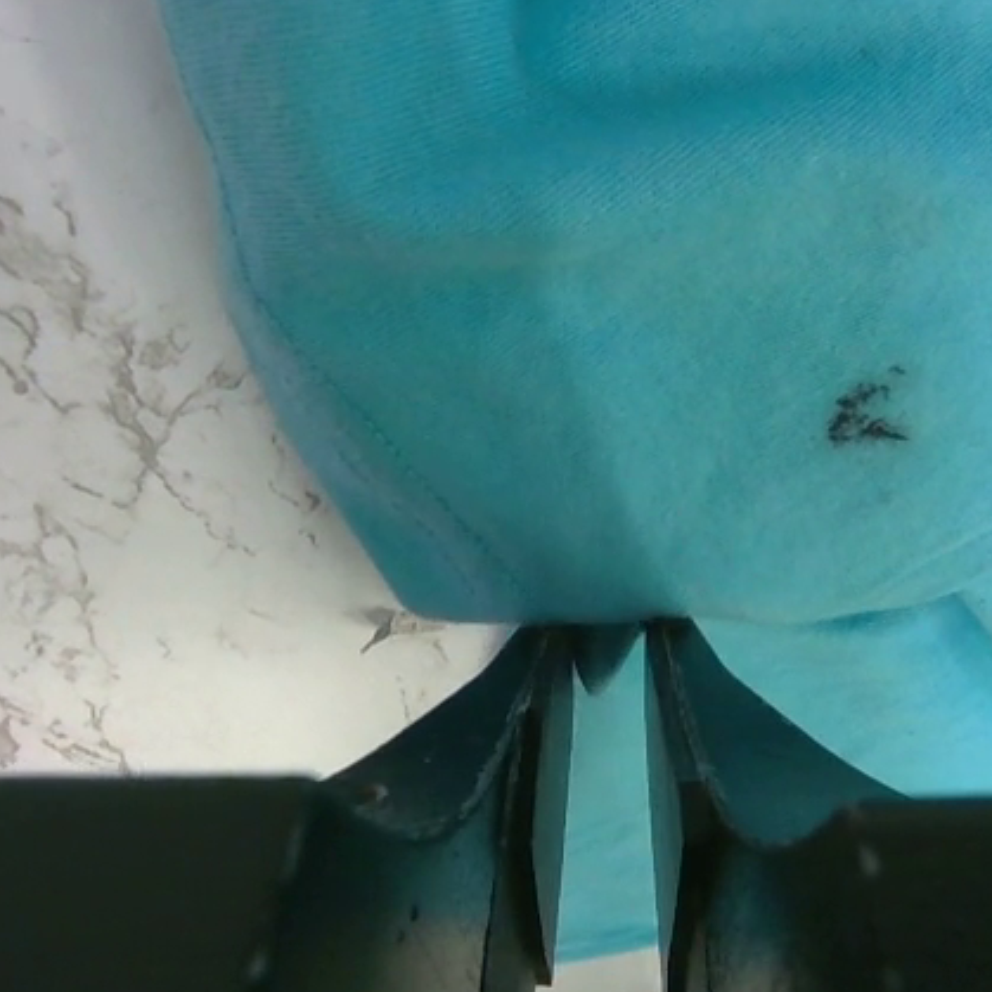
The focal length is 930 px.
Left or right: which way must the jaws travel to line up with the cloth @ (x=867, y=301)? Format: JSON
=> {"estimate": "right"}
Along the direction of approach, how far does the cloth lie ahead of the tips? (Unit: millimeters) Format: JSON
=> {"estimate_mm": 6}
